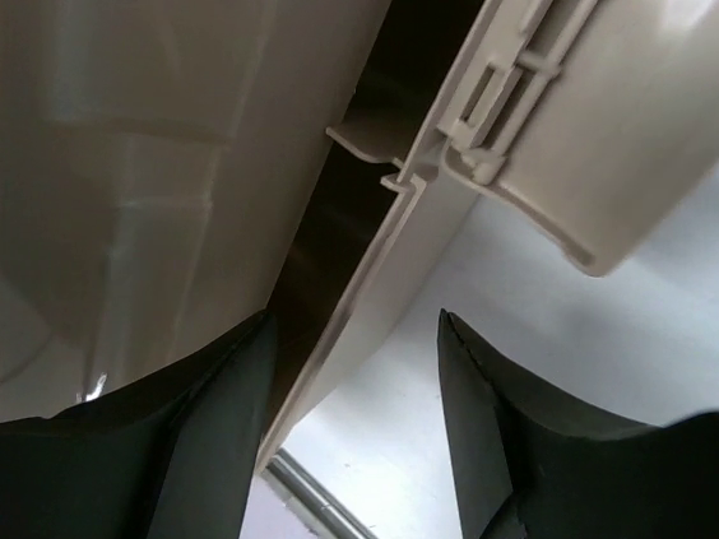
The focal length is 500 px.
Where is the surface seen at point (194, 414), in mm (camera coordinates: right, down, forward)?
(-27, 24, 83)

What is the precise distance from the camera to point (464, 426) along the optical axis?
0.105m

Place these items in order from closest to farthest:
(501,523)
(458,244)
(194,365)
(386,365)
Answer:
(501,523) < (194,365) < (458,244) < (386,365)

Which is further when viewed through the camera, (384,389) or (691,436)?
(384,389)

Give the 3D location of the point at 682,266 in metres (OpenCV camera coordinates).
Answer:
(0.127, -0.001, 0.190)

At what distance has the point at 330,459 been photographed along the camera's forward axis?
351 mm

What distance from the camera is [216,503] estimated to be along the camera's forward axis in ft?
0.314

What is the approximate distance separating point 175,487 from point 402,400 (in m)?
0.231

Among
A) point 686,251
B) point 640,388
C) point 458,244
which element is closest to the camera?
point 686,251

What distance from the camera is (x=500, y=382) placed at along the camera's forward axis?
0.296 feet

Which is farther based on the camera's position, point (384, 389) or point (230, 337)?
point (384, 389)

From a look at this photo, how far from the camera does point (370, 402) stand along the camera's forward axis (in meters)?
0.313

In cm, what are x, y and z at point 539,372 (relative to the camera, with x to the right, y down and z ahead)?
(8.8, 5.0, 23.9)

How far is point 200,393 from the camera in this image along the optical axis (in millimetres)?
88

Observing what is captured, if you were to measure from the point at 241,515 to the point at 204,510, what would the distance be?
0.088 feet

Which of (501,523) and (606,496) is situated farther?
(501,523)

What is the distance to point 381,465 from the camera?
0.322m

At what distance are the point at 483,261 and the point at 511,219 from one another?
25mm

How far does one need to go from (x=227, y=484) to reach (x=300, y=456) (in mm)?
286

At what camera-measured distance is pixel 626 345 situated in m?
0.211

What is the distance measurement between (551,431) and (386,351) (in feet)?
0.765

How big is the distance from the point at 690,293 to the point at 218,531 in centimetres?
18.7

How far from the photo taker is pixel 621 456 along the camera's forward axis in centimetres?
4.3
